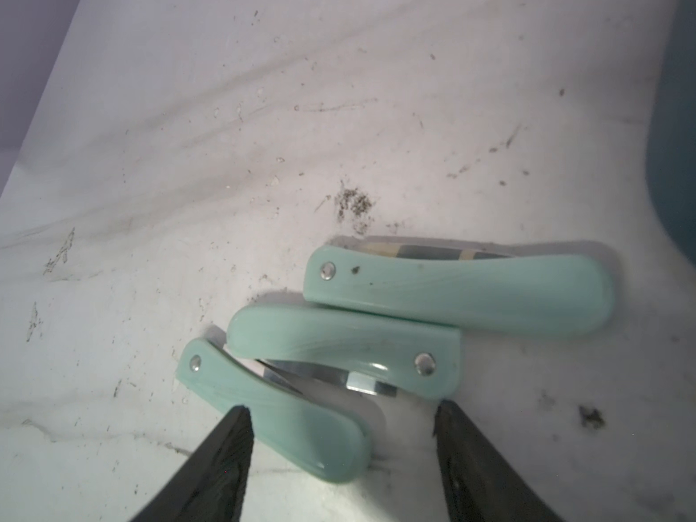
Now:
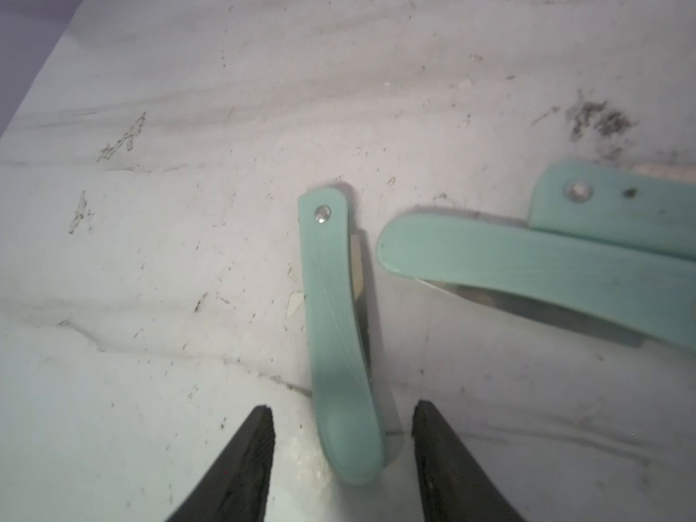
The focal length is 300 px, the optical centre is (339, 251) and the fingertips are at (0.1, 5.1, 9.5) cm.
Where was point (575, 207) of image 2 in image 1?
[326, 283]
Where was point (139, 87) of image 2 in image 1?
[69, 206]
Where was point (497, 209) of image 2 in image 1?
[297, 283]
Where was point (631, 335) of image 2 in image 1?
[388, 387]
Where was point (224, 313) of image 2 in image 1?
[133, 395]
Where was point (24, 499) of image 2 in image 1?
out of view
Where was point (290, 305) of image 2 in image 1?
[175, 382]
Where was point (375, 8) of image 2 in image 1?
[218, 123]
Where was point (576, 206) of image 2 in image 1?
[326, 282]
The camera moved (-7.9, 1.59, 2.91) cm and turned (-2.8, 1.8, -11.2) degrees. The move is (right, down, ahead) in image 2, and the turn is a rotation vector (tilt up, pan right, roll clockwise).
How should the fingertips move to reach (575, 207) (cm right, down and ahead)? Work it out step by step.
In image 1: (326, 283)
Lens distortion: small
Corrected for the turn = (326, 283) rotated by (2.8, -1.8, 11.2) degrees = (312, 264)
Shift in x = 312 - 575 = -263 px
Pixels from centre = 312 - 339 = -27 px
Depth = (focal length * move right - pixels from centre * move ahead) / shift = (300 * (-7.9) - (-27) * 2.91) / (-263) = (-2370 - (-78.57)) / (-263) = -2291.43 / (-263) = 8.7 cm
Right of the camera = (x - centre x) * depth / focal length = (575 - 339) * 8.7 / 300 = 6.8 cm
Down from the camera = (y - centre y) * depth / focal length = (207 - 251) * 8.7 / 300 = -1.3 cm
From the fingertips = (right, down, depth) - fingertips = (6.8, -1.3, 8.7) - (0.1, 5.1, 9.5) = (6.7, -6.4, -0.8) cm
Between the fingers? no
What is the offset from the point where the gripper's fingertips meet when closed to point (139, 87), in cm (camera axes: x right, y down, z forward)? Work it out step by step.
In image 1: (69, 206)
Lens distortion: small
Corrected for the turn = (69, 206) rotated by (2.8, -1.8, 11.2) degrees = (64, 134)
Shift in x = 64 - 139 = -75 px
Pixels from centre = 64 - 339 = -275 px
Depth = (focal length * move right - pixels from centre * move ahead) / shift = (300 * (-7.9) - (-275) * 2.91) / (-75) = (-2370 - (-800.25)) / (-75) = -1569.75 / (-75) = 20.9 cm
Right of the camera ≈ -14.0 cm
Down from the camera ≈ -10.6 cm
From the fingertips = (right, down, depth) - fingertips = (-14.0, -10.6, 20.9) - (0.1, 5.1, 9.5) = (-14.1, -15.7, 11.4) cm
Between the fingers? no
